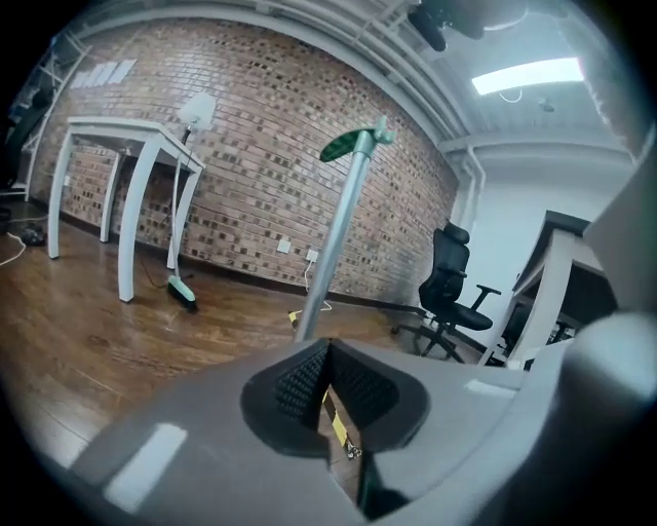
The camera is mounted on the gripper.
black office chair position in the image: (453, 289)
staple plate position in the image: Not visible.
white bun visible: No.
